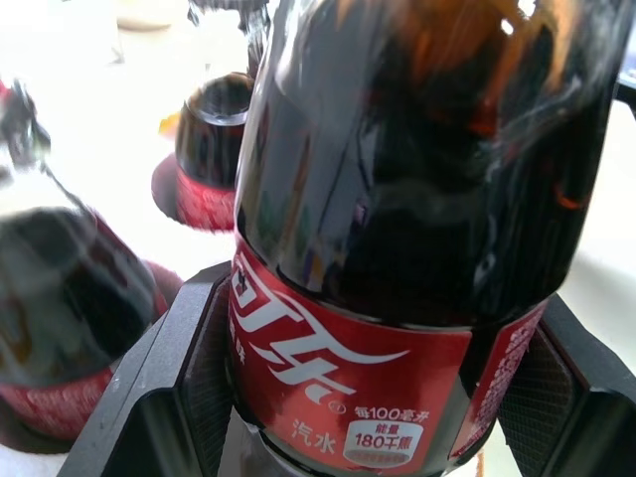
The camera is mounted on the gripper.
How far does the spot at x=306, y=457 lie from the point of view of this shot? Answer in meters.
0.065
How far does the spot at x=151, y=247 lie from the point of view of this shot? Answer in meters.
0.158
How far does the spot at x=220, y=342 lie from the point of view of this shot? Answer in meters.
0.073
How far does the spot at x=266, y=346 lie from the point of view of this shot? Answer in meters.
0.061
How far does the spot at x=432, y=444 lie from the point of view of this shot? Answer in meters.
0.062
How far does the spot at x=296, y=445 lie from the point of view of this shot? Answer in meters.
0.065
